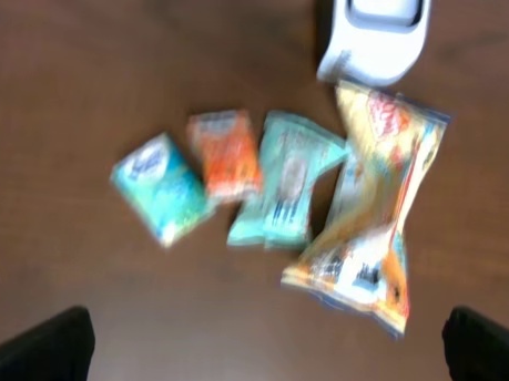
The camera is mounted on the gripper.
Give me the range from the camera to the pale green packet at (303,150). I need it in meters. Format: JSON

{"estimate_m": 0.316}

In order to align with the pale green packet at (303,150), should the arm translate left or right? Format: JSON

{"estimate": "right"}

